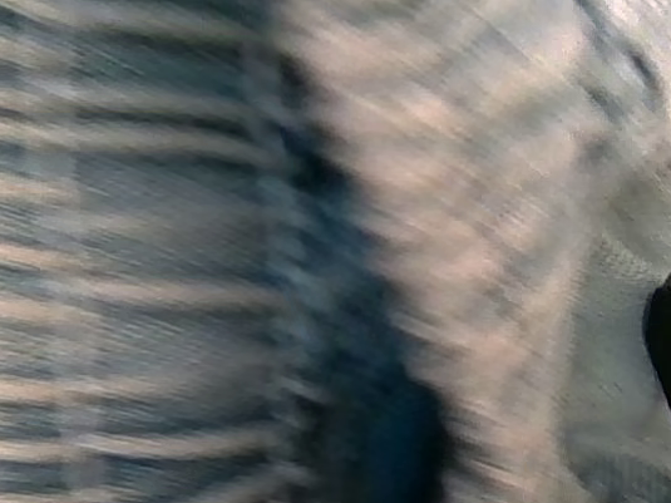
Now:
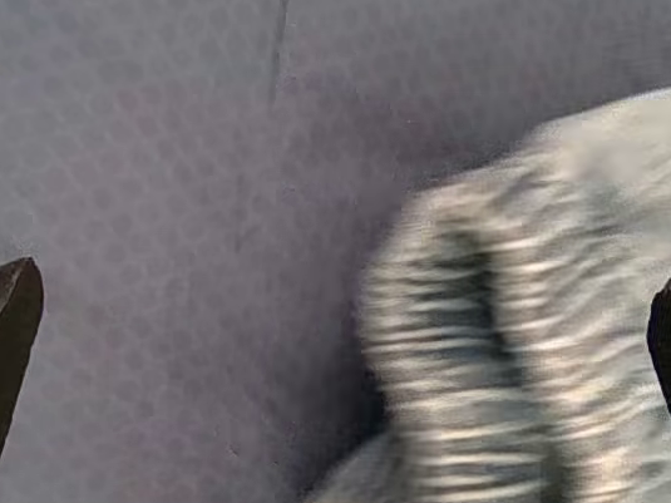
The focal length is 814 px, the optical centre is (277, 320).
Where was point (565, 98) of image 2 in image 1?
out of view
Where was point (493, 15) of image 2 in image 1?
out of view
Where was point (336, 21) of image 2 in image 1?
out of view
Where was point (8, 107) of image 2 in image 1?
out of view
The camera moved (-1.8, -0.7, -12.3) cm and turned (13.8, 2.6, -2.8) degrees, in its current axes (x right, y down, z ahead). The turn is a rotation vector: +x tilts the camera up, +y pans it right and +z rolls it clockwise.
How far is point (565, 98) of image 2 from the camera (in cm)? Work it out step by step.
Match in image 1: out of view, so can't triangulate
Estimated depth: about 27.6 cm
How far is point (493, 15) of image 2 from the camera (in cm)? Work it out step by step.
Match in image 1: out of view, so can't triangulate
Estimated depth: about 26.4 cm
